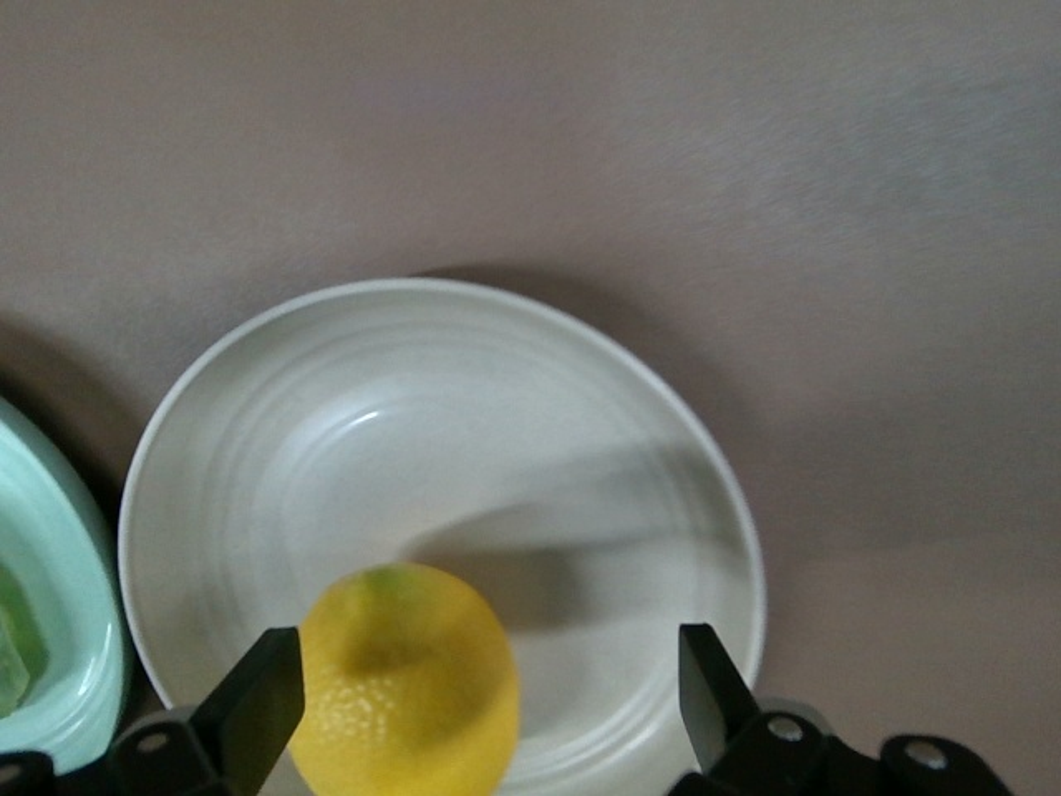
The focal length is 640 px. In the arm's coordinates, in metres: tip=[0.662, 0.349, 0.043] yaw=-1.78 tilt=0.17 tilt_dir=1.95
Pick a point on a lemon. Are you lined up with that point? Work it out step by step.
Lemon: at (410, 679)
Going straight down, the gripper lands at: (516, 565)
Error right in the image ≈ -0.018 m
Error up in the image ≈ -0.007 m
Image right, in the arm's axes = (cos(yaw), sin(yaw)) = (cos(-1.78), sin(-1.78)) = (-0.208, -0.978)
Image up, in the arm's axes = (-sin(yaw), cos(yaw)) = (0.978, -0.208)
Move = error right * image right + error up * image up = -0.018 * (-0.208, -0.978) + (-0.007) * (0.978, -0.208) = (-0.003, 0.019) m
Goal = tip + move = (0.662, 0.349) + (-0.003, 0.019) = (0.659, 0.368) m
Length of the move = sqrt((-0.003)^2 + 0.019^2) = 0.019 m
Lined up (within 0.02 m)? 0.019 < 0.02, so yes
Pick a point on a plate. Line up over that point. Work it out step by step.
Plate: at (455, 427)
Going straight down, the gripper lands at: (516, 565)
Error right in the image ≈ -0.018 m
Error up in the image ≈ 0.044 m
Image right, in the arm's axes = (cos(yaw), sin(yaw)) = (cos(-1.78), sin(-1.78)) = (-0.208, -0.978)
Image up, in the arm's axes = (-sin(yaw), cos(yaw)) = (0.978, -0.208)
Move = error right * image right + error up * image up = -0.018 * (-0.208, -0.978) + 0.044 * (0.978, -0.208) = (0.047, 0.008) m
Goal = tip + move = (0.662, 0.349) + (0.047, 0.008) = (0.709, 0.357) m
Length of the move = sqrt(0.047^2 + 0.008^2) = 0.048 m
Lined up to begin with (within 0.02 m)? 0.048 >= 0.02, so no
